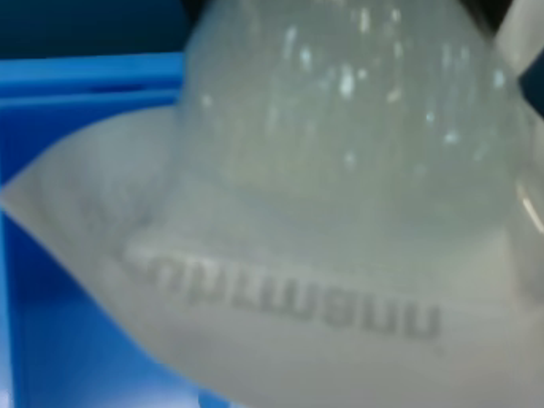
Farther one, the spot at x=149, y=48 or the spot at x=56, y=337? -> the spot at x=149, y=48
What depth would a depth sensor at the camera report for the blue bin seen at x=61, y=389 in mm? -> 361 mm
